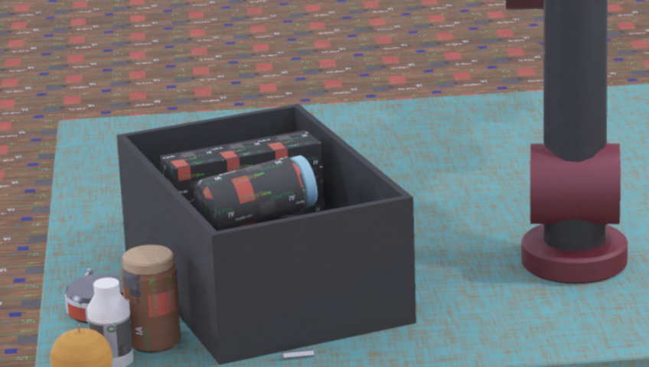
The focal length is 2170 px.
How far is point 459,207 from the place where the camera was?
9.975ft

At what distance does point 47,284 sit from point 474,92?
2701mm

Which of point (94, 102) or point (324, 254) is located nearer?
point (324, 254)

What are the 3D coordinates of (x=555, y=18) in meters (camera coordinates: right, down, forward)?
(0.293, -0.209, 2.749)

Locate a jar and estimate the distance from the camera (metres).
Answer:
[256, 193], 2.676 metres

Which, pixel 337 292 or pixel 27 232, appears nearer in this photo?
pixel 337 292

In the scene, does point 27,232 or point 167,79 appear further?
point 167,79

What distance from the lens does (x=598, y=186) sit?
108.36 inches

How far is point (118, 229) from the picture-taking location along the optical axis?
3011 millimetres

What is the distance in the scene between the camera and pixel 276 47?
5.812 metres

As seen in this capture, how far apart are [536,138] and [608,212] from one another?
53.2 cm

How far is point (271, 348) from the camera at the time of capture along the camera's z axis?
2.628m

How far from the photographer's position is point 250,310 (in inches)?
102.36

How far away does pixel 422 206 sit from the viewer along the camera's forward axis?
3050mm

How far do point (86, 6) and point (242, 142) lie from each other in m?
3.472

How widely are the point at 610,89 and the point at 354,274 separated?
3.188 ft

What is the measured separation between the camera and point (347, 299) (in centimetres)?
264.7

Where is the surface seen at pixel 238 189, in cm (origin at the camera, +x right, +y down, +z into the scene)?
(-10.6, 0.8, 267.1)
